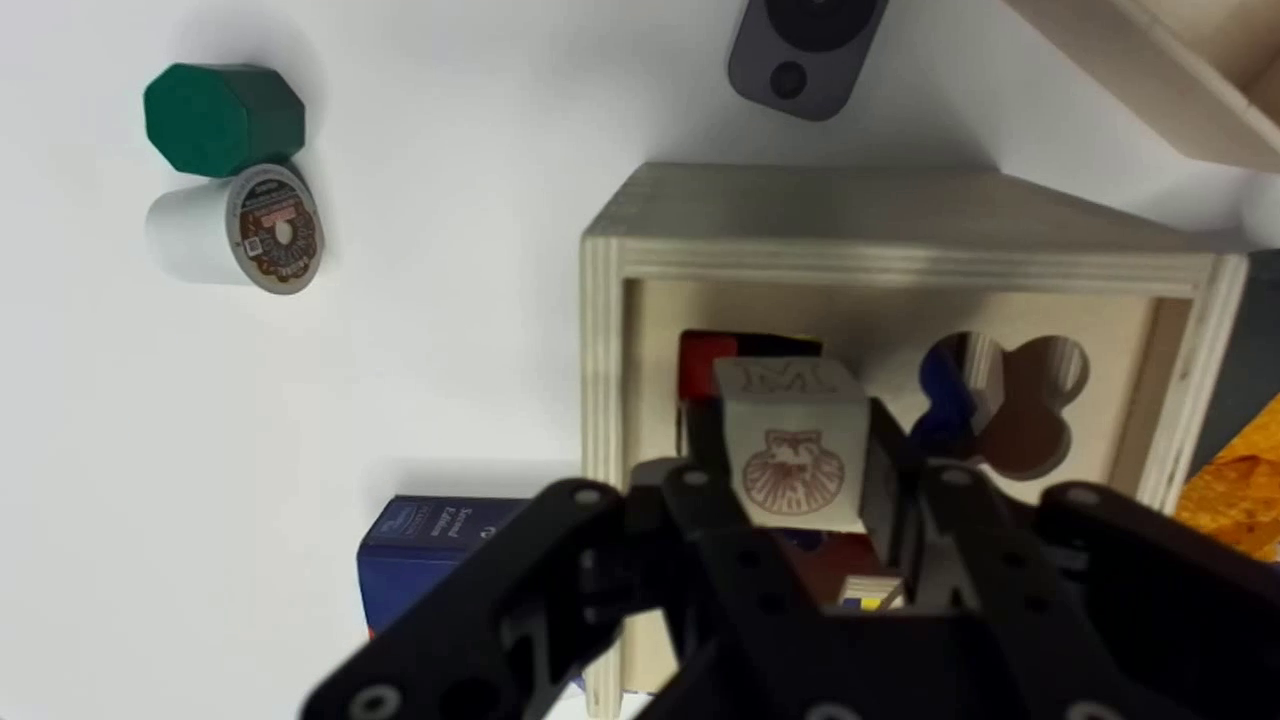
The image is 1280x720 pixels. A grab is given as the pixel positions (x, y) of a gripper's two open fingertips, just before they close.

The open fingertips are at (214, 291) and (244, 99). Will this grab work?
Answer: No

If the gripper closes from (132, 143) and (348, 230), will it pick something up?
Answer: Yes

